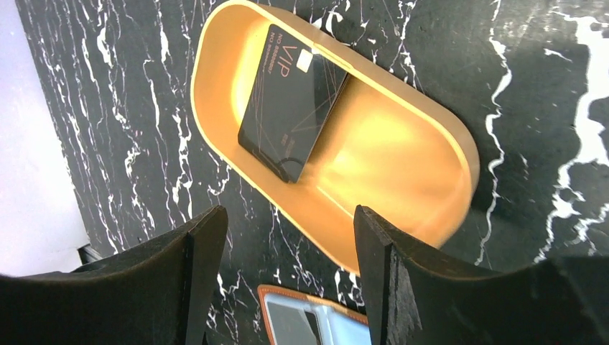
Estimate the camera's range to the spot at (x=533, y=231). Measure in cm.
~16.1cm.
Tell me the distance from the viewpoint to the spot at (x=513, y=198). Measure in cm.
~16.2cm.
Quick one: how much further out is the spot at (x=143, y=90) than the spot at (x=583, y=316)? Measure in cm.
~30.8cm.
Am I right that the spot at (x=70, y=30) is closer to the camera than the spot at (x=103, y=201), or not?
Yes.
